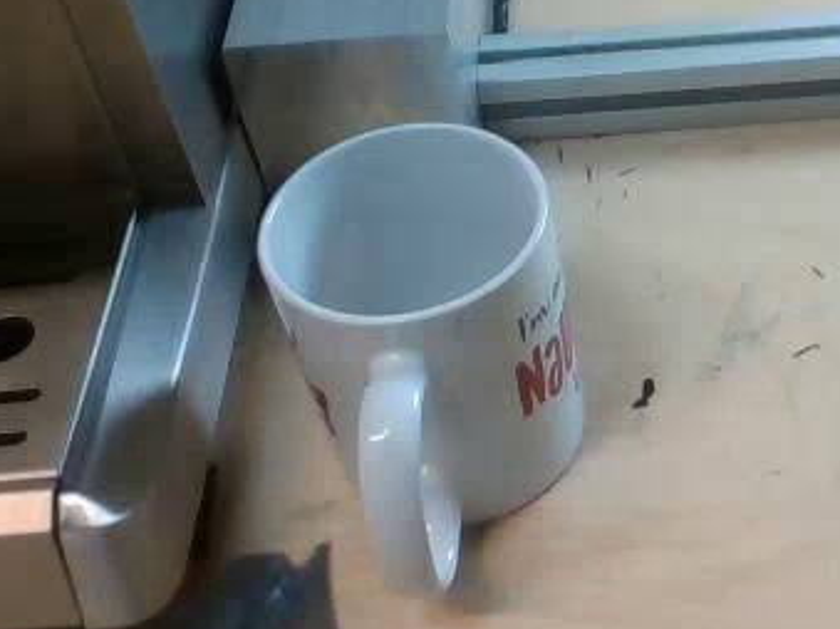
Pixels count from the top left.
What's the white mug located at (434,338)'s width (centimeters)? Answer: 7.5 centimeters
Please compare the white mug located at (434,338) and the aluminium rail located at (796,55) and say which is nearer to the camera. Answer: The white mug
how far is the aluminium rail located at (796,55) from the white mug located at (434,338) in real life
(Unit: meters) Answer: 0.219 meters
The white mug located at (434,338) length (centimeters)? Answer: 12.0 centimeters
